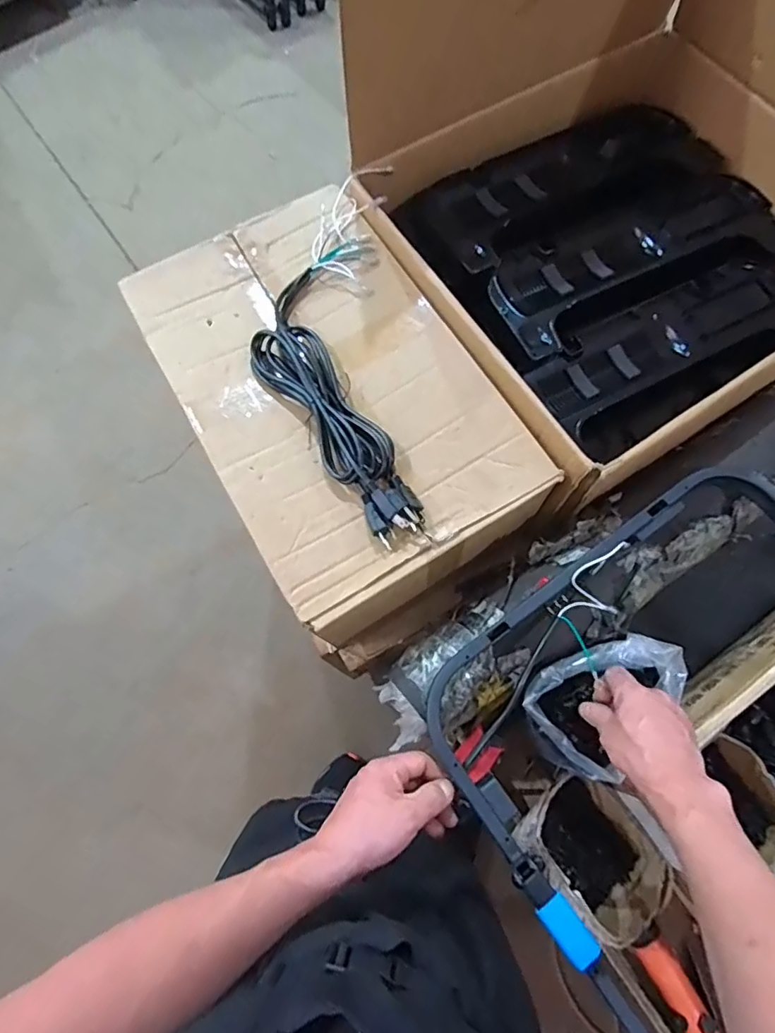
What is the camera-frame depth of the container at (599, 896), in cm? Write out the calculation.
Edges: (545, 792), (651, 927)
Real size parallel to the image plane ≈ 21.6 cm
Size in the image = √((651 − 545)² + (927 − 792)²) = 172 px
Focal length ≈ 540 px
Distance = focal length × real size ÷ size in the image = 540 × 21.6 ÷ 172 = 67.8 cm
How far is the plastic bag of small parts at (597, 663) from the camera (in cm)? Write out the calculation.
Edges: (647, 636), (555, 764)
Real size parallel to the image plane ≈ 18.8 cm
Size in the image = √((647 − 555)² + (764 − 636)²) = 158 px
Distance = focal length × real size ÷ size in the image = 540 × 18.8 ÷ 158 = 64.3 cm
